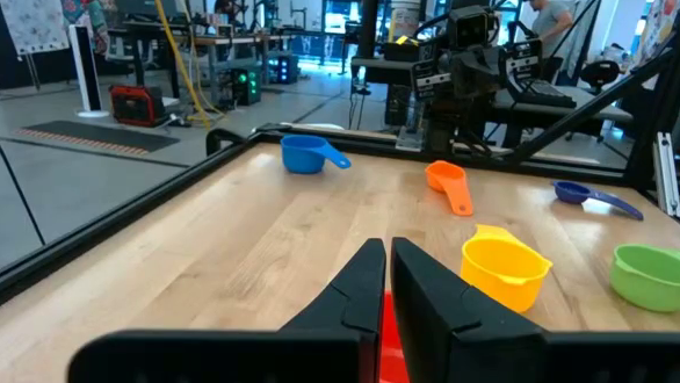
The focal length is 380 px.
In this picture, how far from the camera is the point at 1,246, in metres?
About 1.942 m.
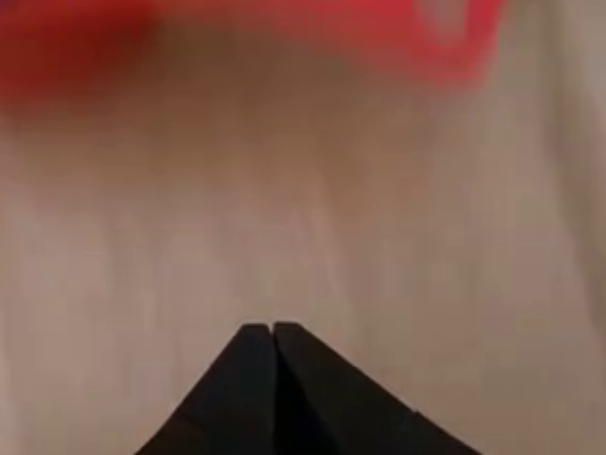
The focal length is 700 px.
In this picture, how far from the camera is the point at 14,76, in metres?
About 0.145 m.
